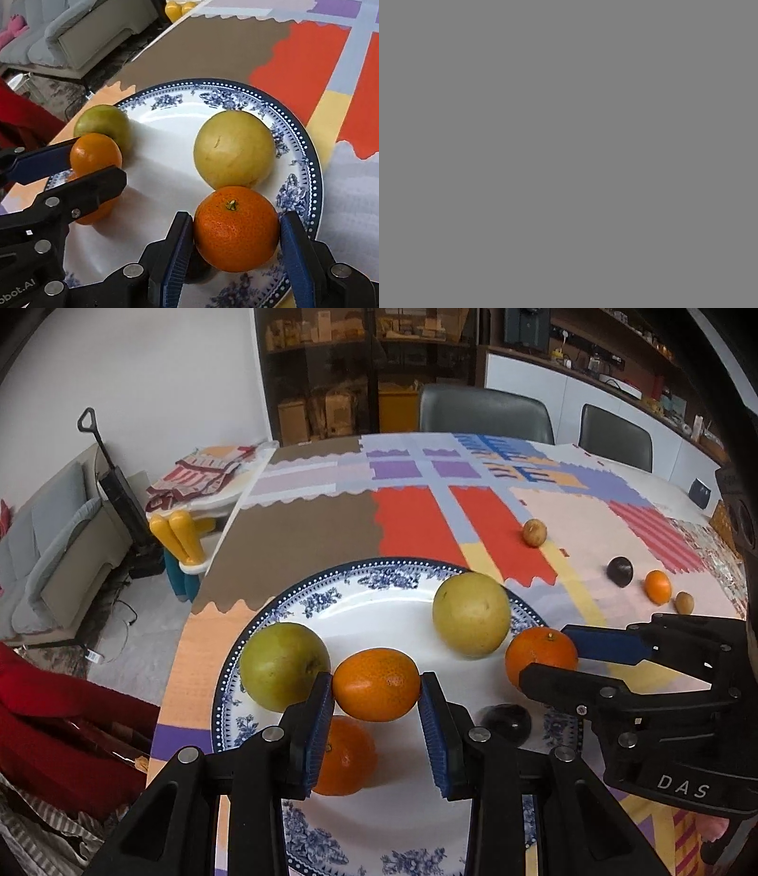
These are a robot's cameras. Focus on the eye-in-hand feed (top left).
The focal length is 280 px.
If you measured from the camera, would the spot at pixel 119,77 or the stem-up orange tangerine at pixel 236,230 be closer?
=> The stem-up orange tangerine at pixel 236,230
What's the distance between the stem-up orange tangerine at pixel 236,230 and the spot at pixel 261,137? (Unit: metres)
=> About 0.059 metres
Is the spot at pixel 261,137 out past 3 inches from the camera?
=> Yes
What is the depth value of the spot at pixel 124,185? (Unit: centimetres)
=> About 15.6 centimetres
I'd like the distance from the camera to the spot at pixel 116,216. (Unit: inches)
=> About 7.5 inches
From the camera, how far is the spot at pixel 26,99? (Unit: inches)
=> About 15.8 inches
